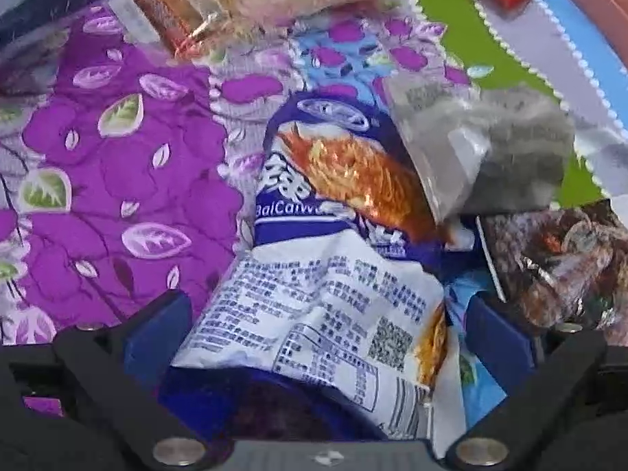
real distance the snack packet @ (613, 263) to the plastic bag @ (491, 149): 2.9 inches.
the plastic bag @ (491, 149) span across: 1.9 inches.
